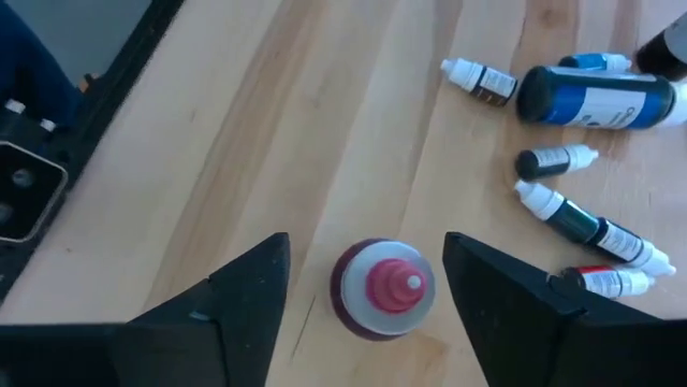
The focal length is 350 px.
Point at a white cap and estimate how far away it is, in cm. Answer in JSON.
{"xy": [540, 199], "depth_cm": 20.2}
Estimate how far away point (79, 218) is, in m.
0.20
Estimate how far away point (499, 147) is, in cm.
22.3
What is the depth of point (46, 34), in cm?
22.6
